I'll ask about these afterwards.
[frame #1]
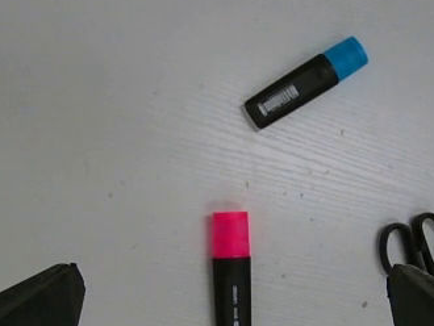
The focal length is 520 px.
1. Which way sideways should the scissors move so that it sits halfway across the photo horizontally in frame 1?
left
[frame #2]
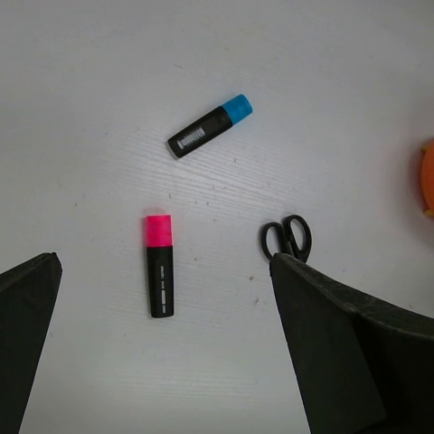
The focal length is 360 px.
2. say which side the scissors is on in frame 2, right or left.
right
